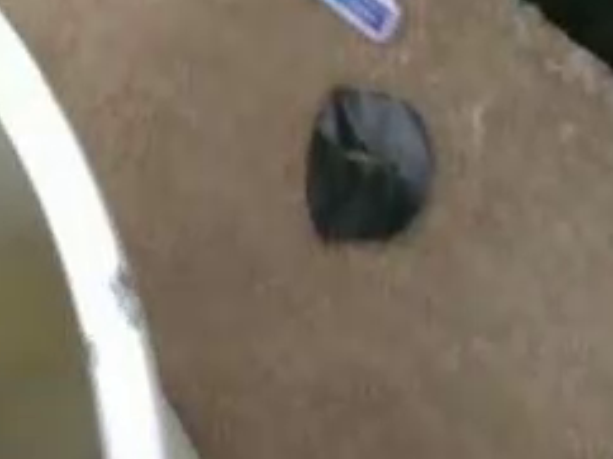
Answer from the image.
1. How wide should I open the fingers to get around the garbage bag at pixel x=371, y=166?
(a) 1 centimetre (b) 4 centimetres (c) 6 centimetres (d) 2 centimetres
(c) 6 centimetres
